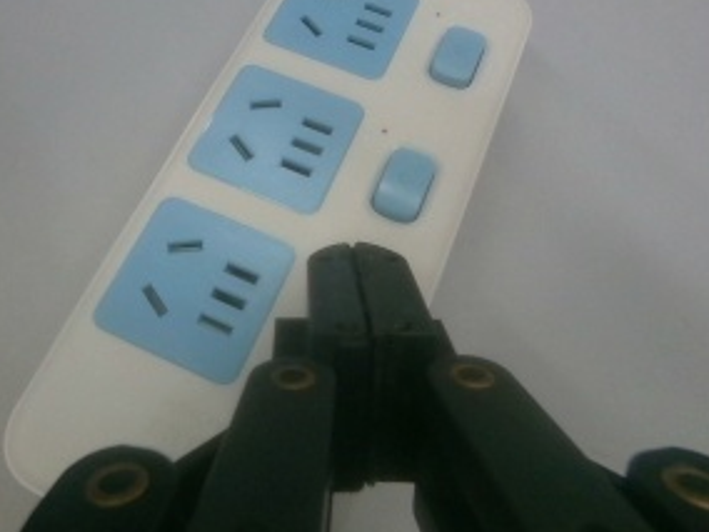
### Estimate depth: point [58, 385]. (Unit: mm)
107 millimeters

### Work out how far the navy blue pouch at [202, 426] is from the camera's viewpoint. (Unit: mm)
can't see any navy blue pouch

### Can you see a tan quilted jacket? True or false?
false

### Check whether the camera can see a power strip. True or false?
true

